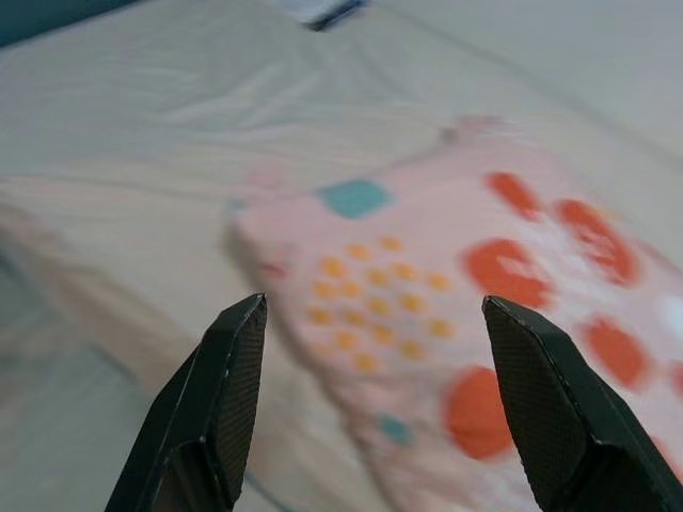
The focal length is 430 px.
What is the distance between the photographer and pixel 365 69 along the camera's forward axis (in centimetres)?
81.1

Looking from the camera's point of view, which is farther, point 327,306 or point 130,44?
point 130,44

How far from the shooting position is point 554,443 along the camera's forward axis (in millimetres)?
78

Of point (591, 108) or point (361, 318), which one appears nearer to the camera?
point (361, 318)

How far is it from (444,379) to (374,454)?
8.9 centimetres

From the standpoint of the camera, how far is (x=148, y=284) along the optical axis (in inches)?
18.10

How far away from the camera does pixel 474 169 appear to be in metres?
0.398

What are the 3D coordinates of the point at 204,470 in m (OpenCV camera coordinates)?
(-0.022, 0.036, 0.071)

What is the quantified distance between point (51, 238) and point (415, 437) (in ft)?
1.511

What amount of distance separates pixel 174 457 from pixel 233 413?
16 mm

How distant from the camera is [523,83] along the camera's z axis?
87.0 cm

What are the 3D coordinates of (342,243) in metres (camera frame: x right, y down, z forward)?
(0.001, -0.004, 0.342)

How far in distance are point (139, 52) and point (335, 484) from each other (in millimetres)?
776

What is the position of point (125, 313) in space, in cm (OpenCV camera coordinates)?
(-22.9, 6.8, 46.0)

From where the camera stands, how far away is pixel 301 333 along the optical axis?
34.2 centimetres

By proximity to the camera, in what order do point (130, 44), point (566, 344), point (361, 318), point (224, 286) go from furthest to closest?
1. point (130, 44)
2. point (224, 286)
3. point (361, 318)
4. point (566, 344)

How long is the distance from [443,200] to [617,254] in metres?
0.162

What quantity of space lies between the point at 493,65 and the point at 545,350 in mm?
942

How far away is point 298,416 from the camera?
1.260 feet

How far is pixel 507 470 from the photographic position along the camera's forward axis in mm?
278

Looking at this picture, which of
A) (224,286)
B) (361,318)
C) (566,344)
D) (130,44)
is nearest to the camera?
(566,344)

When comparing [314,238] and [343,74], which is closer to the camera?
[314,238]

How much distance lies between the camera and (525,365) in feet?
0.296
